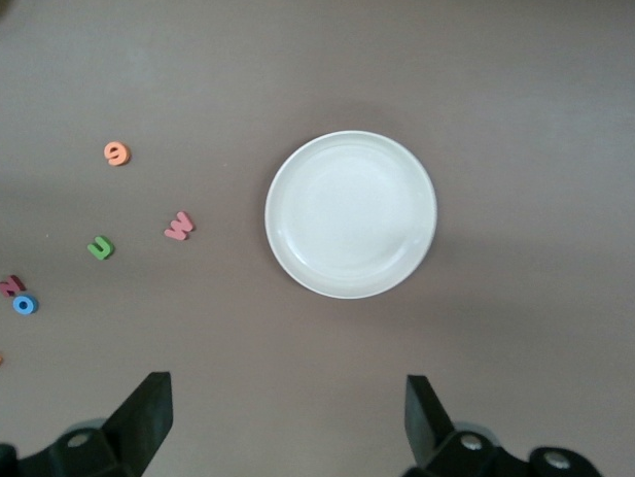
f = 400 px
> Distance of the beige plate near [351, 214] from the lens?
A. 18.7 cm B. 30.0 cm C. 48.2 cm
C.
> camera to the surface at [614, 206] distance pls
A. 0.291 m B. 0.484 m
B.
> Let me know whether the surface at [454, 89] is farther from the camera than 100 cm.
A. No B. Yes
A.
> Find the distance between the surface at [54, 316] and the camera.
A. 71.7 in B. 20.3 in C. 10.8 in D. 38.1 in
B.
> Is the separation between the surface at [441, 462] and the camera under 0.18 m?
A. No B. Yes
B.
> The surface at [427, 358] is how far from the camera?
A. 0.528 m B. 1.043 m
A.
